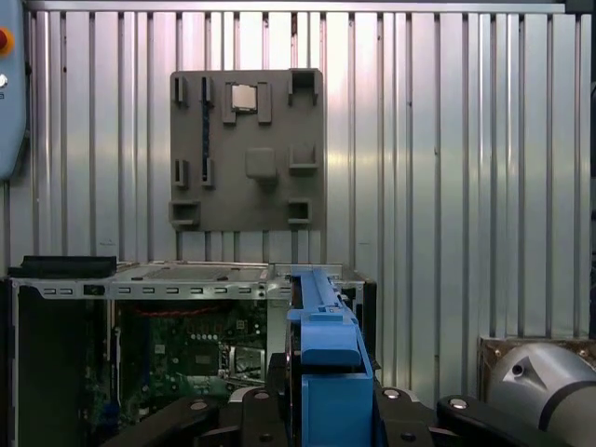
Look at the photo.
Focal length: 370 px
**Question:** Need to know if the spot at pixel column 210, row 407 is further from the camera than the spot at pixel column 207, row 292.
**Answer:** No.

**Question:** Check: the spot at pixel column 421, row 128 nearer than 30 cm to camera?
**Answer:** No.

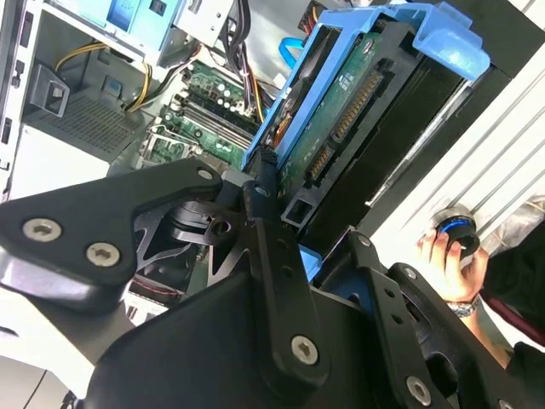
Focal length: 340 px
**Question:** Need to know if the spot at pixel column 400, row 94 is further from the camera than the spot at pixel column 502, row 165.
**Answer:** No.

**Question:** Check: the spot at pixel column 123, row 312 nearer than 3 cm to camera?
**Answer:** No.

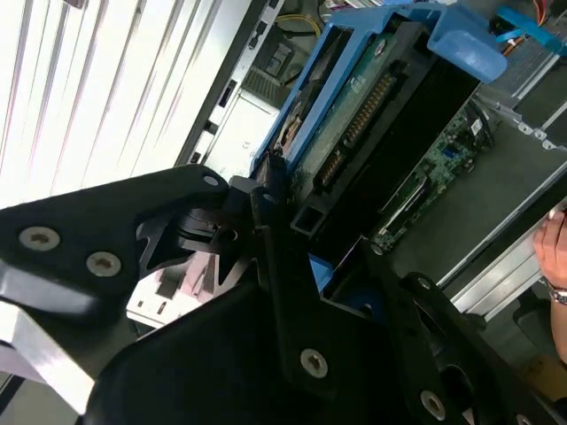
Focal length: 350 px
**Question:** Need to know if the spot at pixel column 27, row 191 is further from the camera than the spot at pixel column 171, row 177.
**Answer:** Yes.

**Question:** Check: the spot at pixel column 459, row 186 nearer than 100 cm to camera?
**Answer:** Yes.

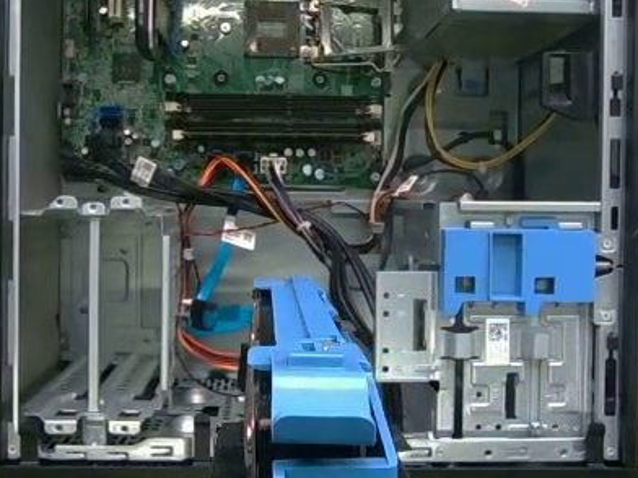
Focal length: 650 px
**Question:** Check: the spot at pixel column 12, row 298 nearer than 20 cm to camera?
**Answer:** No.

